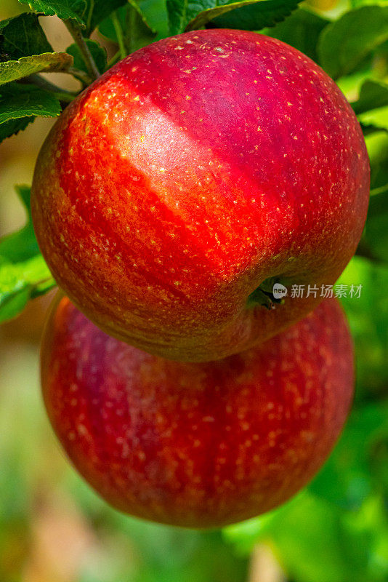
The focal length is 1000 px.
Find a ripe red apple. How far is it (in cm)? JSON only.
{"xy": [200, 193], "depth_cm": 22.0}
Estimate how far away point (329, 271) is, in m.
0.248
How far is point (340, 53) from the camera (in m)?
0.305
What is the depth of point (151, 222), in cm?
22.3
